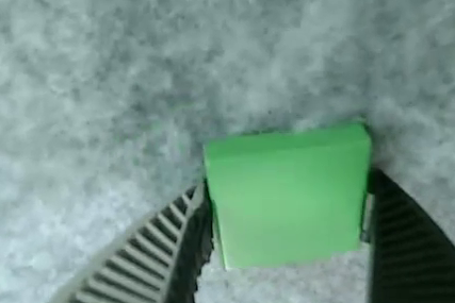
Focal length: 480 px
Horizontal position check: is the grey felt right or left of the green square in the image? left
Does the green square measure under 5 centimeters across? yes
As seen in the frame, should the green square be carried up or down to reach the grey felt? up
